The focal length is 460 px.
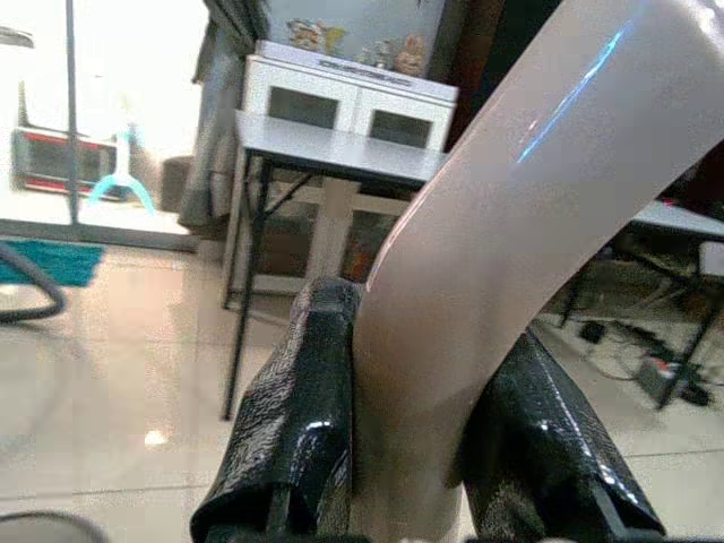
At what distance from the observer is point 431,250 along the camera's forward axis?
0.058 m

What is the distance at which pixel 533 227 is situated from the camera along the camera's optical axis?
0.057 metres

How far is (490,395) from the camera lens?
6.2 centimetres

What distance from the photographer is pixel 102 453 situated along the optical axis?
92.8 centimetres

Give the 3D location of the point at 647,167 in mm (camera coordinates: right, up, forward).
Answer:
(36, 13, 58)

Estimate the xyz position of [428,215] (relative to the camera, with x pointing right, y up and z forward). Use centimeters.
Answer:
(0.8, 0.7, 6.0)

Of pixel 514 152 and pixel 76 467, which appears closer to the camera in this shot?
pixel 514 152

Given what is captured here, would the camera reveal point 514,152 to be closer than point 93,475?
Yes

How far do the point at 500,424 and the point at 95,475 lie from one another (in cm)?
106.1

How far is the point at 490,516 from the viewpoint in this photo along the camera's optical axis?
2.39 inches

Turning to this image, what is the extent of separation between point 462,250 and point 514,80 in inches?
0.94

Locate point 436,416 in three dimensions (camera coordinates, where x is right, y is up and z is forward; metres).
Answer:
(0.010, -0.021, 0.064)

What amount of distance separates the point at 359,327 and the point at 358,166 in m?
0.860

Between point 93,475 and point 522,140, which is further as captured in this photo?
point 93,475

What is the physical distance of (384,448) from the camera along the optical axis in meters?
0.069

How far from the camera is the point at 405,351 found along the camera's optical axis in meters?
0.061

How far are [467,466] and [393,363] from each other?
2.1cm

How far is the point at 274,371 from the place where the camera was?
0.060m

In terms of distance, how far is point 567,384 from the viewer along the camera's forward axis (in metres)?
0.061

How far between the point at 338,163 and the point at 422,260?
85.5 cm
